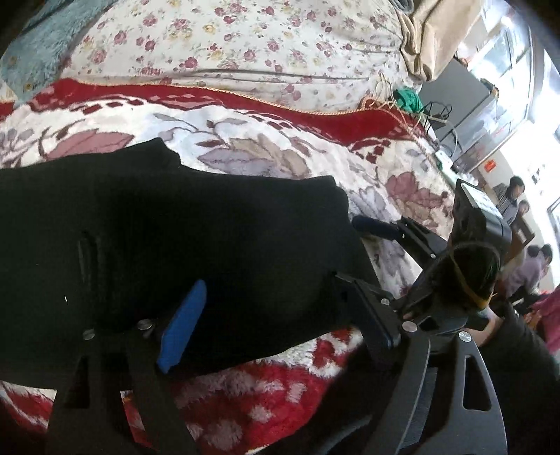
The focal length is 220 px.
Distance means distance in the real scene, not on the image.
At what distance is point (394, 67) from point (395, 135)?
0.327 metres

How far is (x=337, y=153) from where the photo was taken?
0.350 metres

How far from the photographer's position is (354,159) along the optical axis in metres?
0.402

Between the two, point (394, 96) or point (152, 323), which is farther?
point (394, 96)

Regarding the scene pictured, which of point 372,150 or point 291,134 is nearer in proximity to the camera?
point 291,134

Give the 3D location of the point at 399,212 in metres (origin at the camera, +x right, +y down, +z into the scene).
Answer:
(0.231, -0.031, 0.362)

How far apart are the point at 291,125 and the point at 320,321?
1.029 ft

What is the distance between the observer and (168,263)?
99 mm

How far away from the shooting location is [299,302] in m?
0.126

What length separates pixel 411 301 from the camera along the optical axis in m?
0.134

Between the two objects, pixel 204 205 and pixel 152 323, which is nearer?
pixel 152 323

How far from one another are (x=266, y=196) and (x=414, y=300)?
0.136 m

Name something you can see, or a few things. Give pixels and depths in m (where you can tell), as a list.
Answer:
- black pants [168,238]: 0.102 m
- flowered quilt [266,46]: 0.322 m
- green yarn ball [408,100]: 0.538 m
- tan curtain [431,39]

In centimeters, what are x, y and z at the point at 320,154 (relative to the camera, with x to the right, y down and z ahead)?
(6.5, -11.1, 30.6)

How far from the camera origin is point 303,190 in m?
0.168

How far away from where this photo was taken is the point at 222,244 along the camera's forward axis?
11.7cm

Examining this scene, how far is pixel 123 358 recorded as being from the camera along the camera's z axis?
0.172 feet
